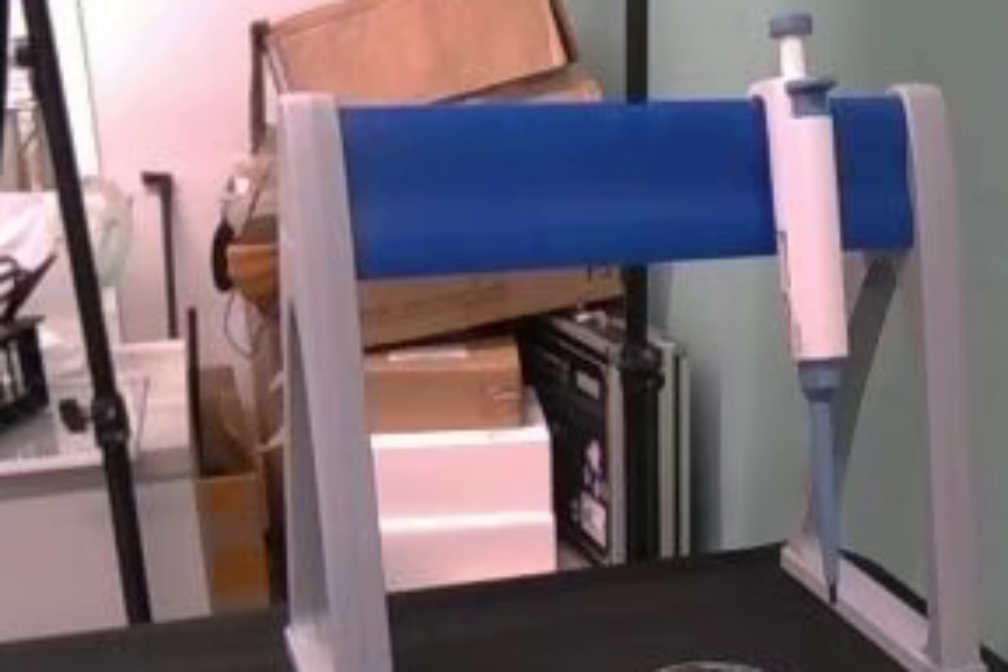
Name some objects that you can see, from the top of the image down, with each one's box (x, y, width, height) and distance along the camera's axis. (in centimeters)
1. white and blue pipette: [752, 14, 95, 588]; 58.5 cm
2. brown cardboard box: [360, 270, 260, 80]; 185.6 cm
3. brown cardboard box: [364, 336, 161, 94]; 181.1 cm
4. brown cardboard box: [196, 368, 77, 244]; 216.9 cm
5. white box: [371, 392, 182, 136]; 177.4 cm
6. white box: [382, 511, 174, 81]; 180.3 cm

